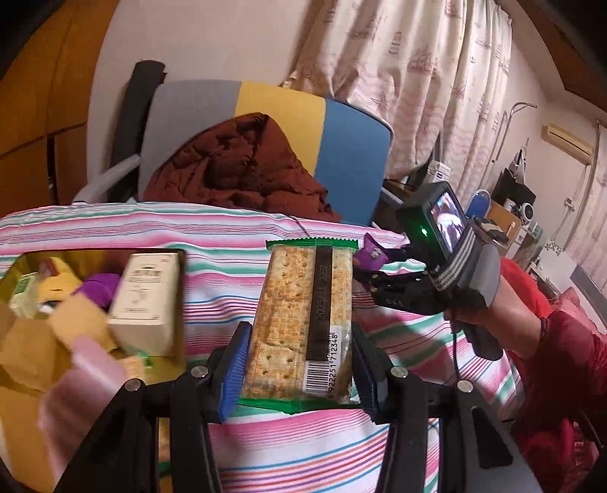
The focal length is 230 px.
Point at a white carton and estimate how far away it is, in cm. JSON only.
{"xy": [142, 312], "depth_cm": 15.2}
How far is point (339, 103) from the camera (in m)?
0.871
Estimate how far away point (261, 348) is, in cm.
10.3
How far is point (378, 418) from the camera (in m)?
0.062
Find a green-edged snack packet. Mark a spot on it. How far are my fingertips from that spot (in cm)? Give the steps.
Where the fingertips would meet: pixel (298, 325), depth ≈ 13.1 cm
Green-edged snack packet: pixel (300, 358), depth ≈ 9.7 cm
Forward = object depth - fingertip depth = 9.7 - 13.1 = -3.4 cm
Right of the fingertips ≈ 0.1 cm
Down from the fingertips ≈ 0.7 cm
Straight-line distance = √(forward² + right² + down²) = √((-3.4)² + 0.1² + 0.7²) = 3.5 cm
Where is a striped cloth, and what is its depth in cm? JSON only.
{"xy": [264, 451], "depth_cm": 13.1}
